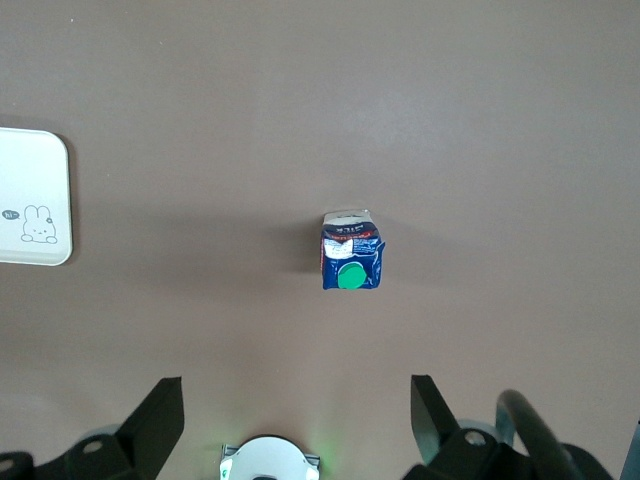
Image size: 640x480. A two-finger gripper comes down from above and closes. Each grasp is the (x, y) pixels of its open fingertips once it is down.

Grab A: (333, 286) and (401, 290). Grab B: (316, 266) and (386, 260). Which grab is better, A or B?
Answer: B

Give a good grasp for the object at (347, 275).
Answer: [[316, 258], [388, 259]]

